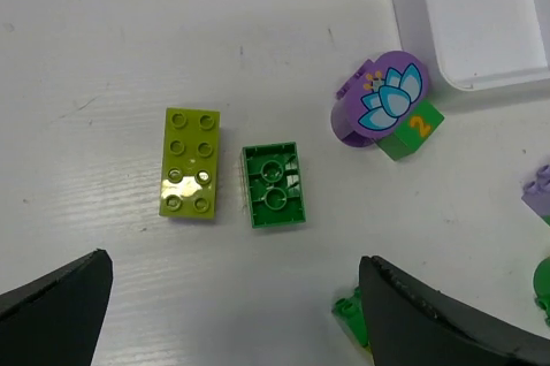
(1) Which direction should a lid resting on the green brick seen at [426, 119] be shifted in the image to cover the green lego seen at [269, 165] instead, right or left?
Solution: left
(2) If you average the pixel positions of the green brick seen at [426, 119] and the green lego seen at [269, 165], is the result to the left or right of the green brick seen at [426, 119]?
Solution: left
